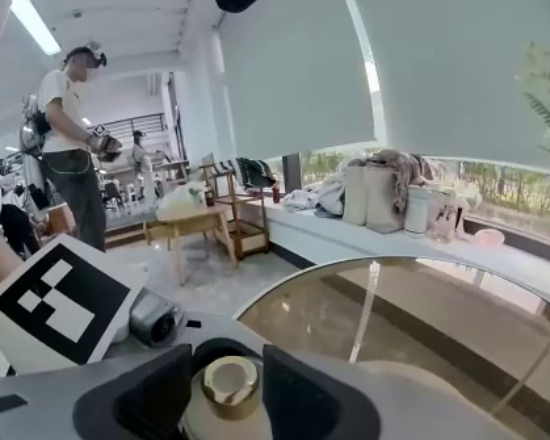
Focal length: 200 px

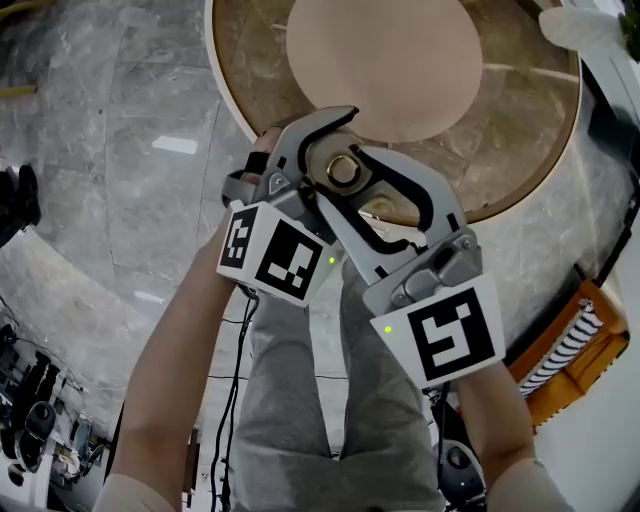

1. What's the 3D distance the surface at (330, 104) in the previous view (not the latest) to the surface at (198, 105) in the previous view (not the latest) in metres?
~2.41 meters
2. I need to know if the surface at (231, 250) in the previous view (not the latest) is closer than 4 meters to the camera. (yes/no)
Yes
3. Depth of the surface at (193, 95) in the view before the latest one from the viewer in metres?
~2.81 meters
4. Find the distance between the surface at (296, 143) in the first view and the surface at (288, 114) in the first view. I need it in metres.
~0.24 meters
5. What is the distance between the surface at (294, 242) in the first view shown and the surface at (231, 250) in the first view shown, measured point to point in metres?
~0.55 meters
